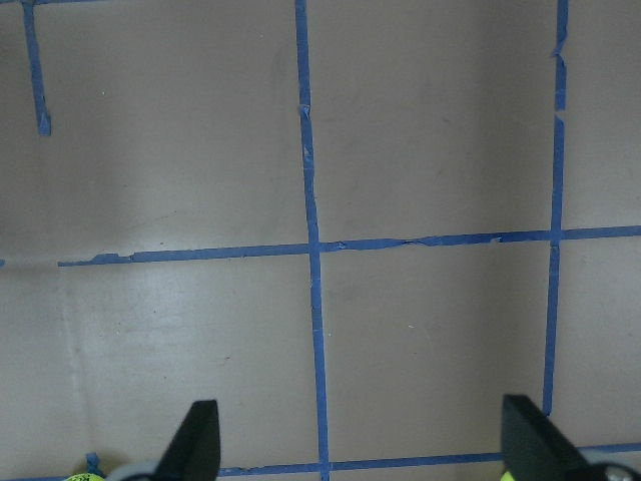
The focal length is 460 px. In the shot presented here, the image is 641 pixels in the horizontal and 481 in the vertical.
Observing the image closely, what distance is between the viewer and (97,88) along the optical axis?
422 millimetres

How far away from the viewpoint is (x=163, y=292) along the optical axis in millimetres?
458

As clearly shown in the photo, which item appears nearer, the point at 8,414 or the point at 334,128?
the point at 334,128

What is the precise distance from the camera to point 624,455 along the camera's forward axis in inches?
19.75

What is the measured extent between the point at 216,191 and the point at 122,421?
0.859ft

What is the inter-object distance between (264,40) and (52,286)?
313 millimetres

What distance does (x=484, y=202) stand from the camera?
1.471ft

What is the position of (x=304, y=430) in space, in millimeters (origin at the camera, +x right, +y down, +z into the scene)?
(-23, 203, 488)

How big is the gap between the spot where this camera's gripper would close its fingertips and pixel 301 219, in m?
0.30

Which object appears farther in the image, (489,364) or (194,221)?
(489,364)

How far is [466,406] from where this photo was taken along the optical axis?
0.49m

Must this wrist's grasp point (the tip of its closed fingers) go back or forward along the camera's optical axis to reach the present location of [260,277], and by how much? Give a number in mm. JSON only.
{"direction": "forward", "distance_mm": 297}

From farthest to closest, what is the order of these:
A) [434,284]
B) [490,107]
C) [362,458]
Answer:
[362,458], [434,284], [490,107]

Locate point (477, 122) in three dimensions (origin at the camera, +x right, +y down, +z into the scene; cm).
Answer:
(14.2, -10.8, 43.5)

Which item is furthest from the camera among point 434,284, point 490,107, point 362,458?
point 362,458

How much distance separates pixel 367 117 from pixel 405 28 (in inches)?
3.36

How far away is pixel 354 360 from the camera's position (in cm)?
47.5

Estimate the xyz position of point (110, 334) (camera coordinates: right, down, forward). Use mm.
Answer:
(-217, 97, 464)

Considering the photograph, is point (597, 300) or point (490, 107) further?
point (597, 300)

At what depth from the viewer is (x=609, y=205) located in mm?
452

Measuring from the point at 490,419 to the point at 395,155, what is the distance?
29.6cm

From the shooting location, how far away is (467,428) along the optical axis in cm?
49.2

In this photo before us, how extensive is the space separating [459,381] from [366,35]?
0.35 metres

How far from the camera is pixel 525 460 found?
5.06 inches

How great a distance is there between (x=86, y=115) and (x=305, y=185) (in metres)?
0.21

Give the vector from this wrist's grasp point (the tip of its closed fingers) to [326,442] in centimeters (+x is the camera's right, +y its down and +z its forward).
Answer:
(-1.1, 15.8, 33.2)

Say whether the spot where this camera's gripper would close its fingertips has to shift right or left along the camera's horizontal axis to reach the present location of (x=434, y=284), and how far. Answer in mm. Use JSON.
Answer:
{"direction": "right", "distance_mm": 97}
